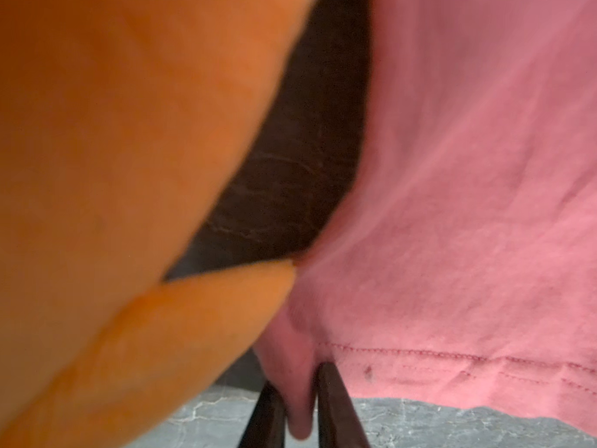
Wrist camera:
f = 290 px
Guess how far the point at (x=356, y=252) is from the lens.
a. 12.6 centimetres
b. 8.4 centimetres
b
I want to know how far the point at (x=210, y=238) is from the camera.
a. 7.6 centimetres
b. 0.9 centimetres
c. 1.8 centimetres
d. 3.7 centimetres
a
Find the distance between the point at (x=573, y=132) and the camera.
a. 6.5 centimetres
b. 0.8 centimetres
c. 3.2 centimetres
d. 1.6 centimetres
a
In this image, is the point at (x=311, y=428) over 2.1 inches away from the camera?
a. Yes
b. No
a
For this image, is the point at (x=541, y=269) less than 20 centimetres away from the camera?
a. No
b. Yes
b
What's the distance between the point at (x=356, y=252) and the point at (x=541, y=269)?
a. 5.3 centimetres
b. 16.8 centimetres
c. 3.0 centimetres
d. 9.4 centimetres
a
